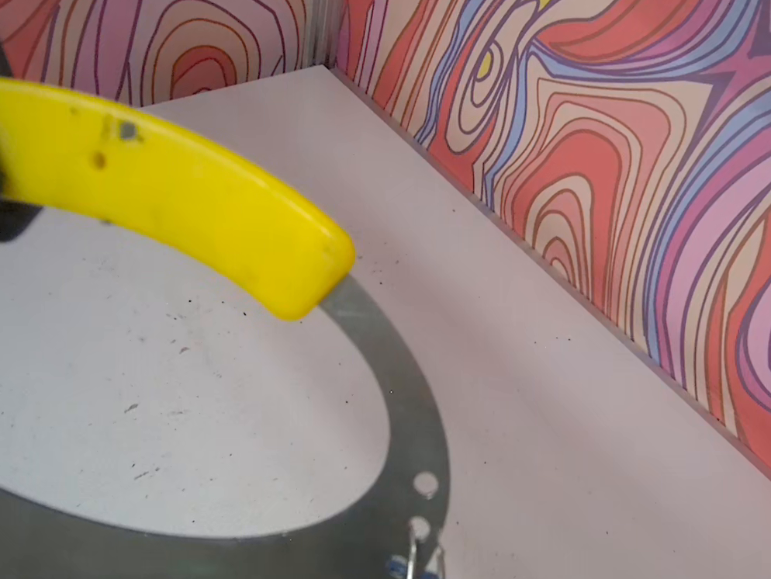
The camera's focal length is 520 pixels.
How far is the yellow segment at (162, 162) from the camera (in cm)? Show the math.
True span ~ 1.7 cm
Opposite edges: (133, 230), (178, 126)
Apparent span = sqrt((178 - 133)**2 + (230 - 126)**2) = 113 px
Depth = focal length * true span / apparent span = 520 * 1.7 / 113 = 7.8 cm
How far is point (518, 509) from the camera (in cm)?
47.8
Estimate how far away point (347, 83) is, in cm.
81.3
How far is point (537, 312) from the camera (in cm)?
63.1
